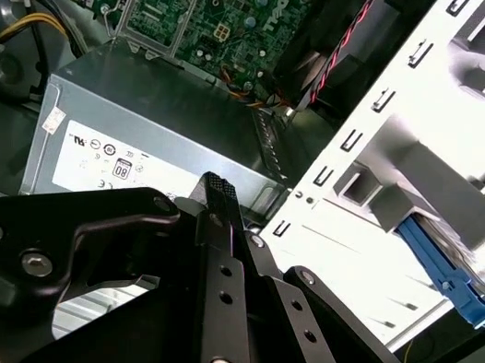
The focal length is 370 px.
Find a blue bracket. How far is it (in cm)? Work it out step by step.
Pixel: (451, 280)
Opposite edges: (433, 282), (453, 265)
Size in pixels = sqrt((453 - 433)^2 + (282 - 265)^2) = 26 px
Actual size ≈ 2.0 cm
Depth = focal length * actual size / size in pixels = 370 * 2.0 / 26 = 28.5 cm
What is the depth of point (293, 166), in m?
0.236
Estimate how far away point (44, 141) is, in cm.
20.2
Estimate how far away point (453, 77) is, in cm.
31.3
